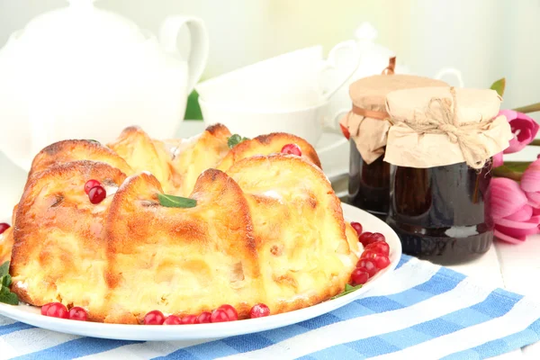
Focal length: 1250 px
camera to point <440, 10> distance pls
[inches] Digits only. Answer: 50.4
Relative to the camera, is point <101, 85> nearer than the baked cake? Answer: No.
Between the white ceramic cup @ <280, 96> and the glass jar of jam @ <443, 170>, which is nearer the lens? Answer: glass jar of jam
